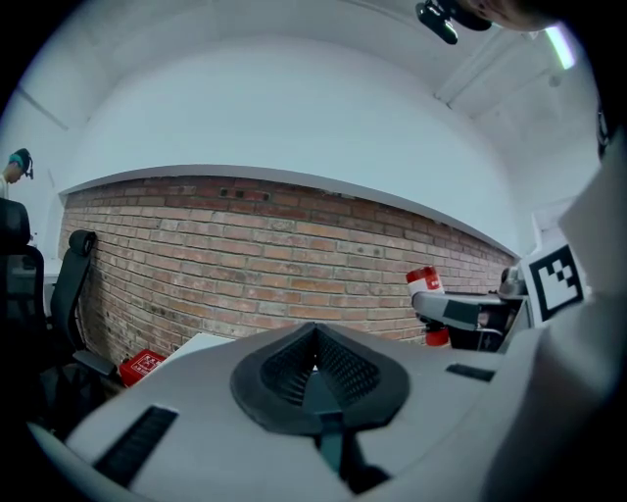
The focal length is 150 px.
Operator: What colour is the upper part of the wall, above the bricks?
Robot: The upper part of the wall is white.
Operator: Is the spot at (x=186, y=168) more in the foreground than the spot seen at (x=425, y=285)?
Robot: no
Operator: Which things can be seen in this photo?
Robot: In view are a brick wall, a black office chair, a red box on the floor, a black-and-white square marker, a red and white robot arm-like object and a lit ceiling light.
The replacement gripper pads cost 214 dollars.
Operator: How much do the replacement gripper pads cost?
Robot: 214 dollars
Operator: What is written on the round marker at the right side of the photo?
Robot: The marker at the right is square rather than round, and it shows a black-and-white pattern instead of writing.
